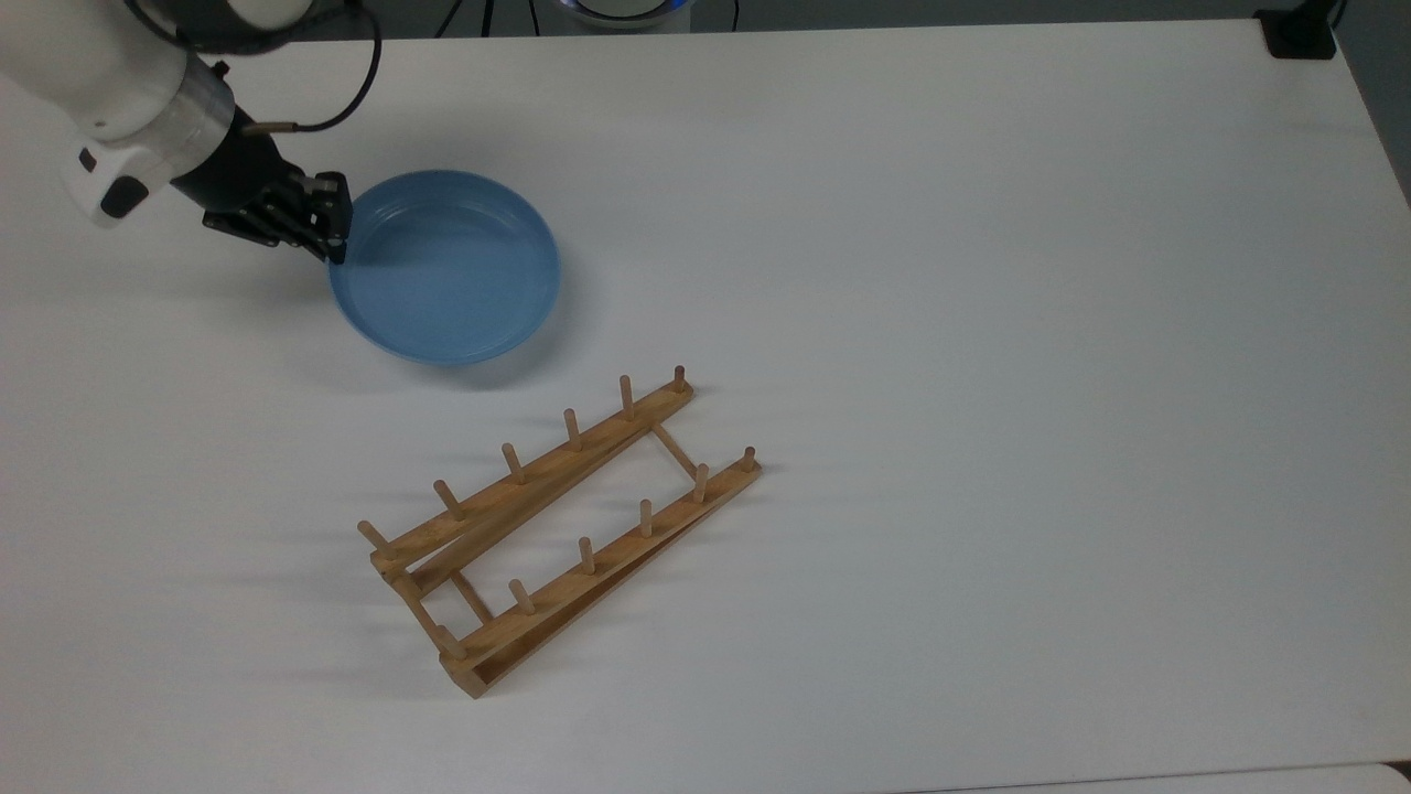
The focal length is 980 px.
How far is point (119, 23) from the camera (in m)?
0.600
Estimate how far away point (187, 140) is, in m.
0.663
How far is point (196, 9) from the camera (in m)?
0.561
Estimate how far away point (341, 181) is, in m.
0.775
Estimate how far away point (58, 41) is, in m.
0.574
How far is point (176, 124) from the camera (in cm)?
65.1
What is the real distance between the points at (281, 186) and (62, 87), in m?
0.170
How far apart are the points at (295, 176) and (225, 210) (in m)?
0.058
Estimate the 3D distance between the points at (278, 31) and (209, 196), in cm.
18.0
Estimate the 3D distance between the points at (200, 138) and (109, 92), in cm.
6.3
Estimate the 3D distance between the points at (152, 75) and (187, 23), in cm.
8.2
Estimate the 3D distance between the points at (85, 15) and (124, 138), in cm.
8.5
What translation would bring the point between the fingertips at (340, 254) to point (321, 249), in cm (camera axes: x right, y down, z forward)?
-0.9, -0.1, -1.8
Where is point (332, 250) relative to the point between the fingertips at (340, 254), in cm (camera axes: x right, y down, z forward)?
0.3, 0.1, -2.6
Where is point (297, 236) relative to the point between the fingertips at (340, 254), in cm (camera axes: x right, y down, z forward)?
-1.9, -0.8, -4.6
